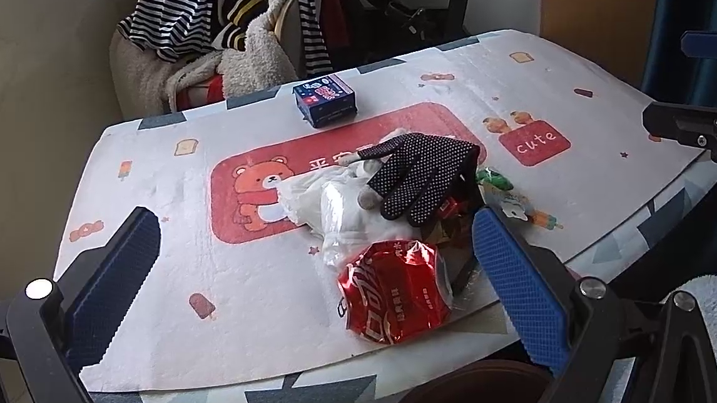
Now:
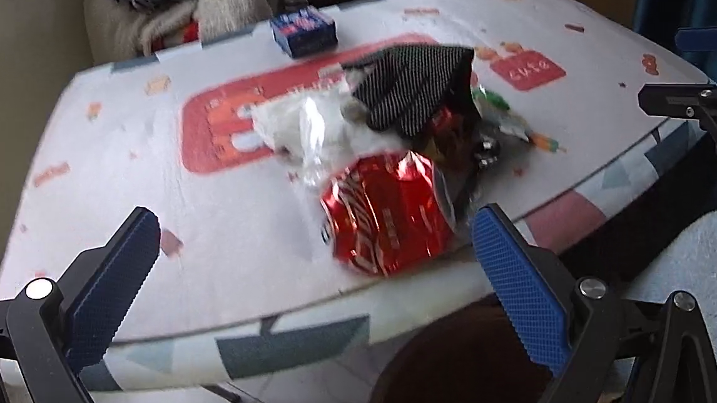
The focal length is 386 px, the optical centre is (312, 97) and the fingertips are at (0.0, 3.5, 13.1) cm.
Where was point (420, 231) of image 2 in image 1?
[422, 308]
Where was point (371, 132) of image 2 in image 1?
[384, 220]
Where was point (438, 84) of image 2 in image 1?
[446, 175]
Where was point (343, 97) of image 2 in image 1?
[360, 183]
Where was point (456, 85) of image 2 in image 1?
[463, 173]
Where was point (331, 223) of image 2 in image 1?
[346, 302]
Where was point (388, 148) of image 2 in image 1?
[399, 235]
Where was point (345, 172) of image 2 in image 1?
[359, 258]
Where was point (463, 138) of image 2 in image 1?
[467, 220]
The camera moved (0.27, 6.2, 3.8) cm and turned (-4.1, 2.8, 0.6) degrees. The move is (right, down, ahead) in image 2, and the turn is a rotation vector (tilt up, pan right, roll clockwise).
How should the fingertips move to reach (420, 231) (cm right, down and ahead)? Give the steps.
Match in image 1: (422, 308)
Lens distortion: too large to triangulate
Depth ≈ 27.5 cm
Right of the camera ≈ 8.2 cm
Down from the camera ≈ 10.3 cm
Offset = (right, down, depth) - fingertips = (8.2, 10.3, 27.5) - (0.0, 3.5, 13.1) = (8.2, 6.8, 14.4) cm
Would closing now pinch that exact spot? no
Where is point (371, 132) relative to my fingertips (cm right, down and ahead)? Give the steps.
Match in image 1: (384, 220)
Lens distortion: too large to triangulate
Depth ≈ 32.8 cm
Right of the camera = (x - centre x) × depth / focal length = (371 - 312) × 32.8 / 386 = 5.0 cm
Down from the camera = (y - centre y) × depth / focal length = (132 - 97) × 32.8 / 386 = 3.0 cm
Offset = (right, down, depth) - fingertips = (5.0, 3.0, 32.8) - (0.0, 3.5, 13.1) = (5.0, -0.5, 19.7) cm
Would closing now pinch that exact spot? no
